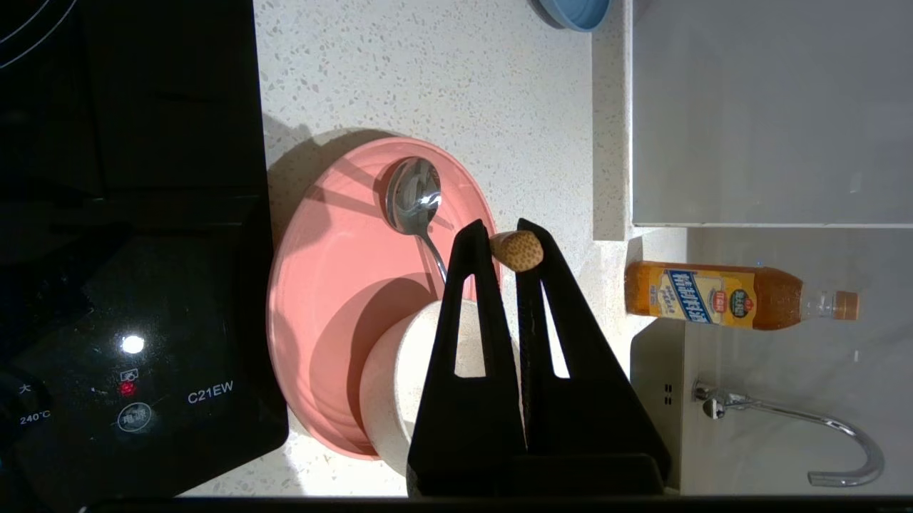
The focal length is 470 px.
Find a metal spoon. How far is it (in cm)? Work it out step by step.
Position in the image: (414, 199)
Edges: (386, 219), (434, 217)
Size in pixels = sqrt((434 - 386)**2 + (219 - 217)**2) = 48 px
True size ~ 3.3 cm
Distance = focal length * true size / size in pixels = 470 * 3.3 / 48 = 32.3 cm
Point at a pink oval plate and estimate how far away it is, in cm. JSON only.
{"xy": [335, 285], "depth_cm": 27.4}
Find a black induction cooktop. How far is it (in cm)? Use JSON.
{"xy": [129, 250], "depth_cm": 19.3}
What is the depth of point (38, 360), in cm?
17.3
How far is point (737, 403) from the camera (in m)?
1.049
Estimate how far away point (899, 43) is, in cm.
38.4
